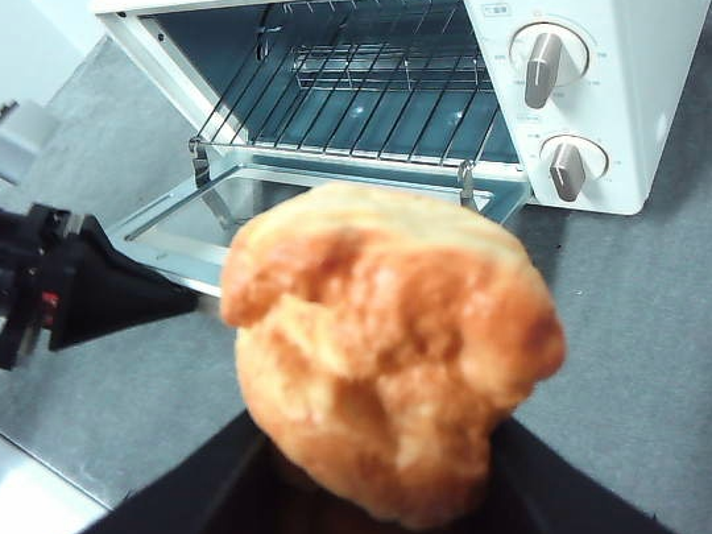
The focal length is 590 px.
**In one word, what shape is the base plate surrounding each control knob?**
Round

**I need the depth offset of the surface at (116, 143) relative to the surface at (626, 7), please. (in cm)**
47 cm

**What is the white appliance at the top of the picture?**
A toaster oven

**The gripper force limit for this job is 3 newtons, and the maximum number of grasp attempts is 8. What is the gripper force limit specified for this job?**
The gripper force limit is 3 newtons.

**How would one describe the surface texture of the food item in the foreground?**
Lumpy and uneven

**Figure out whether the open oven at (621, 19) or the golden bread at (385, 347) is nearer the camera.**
the golden bread

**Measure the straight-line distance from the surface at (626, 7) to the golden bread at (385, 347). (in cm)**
23 cm

